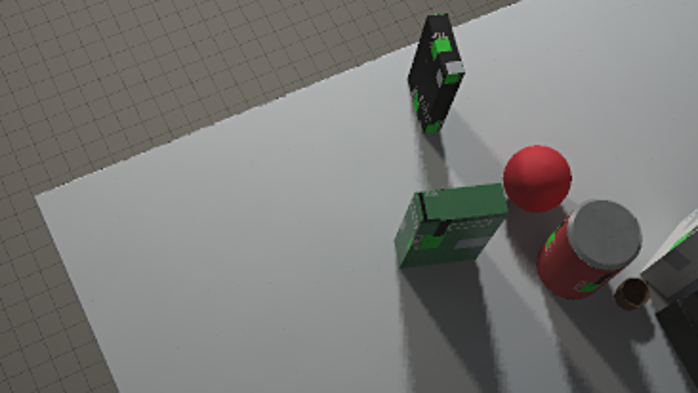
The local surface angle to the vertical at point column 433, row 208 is 90°.
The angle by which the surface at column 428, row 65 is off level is 90°.
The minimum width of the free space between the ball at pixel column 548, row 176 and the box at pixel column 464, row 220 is 2in.
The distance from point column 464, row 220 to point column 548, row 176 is 6in.
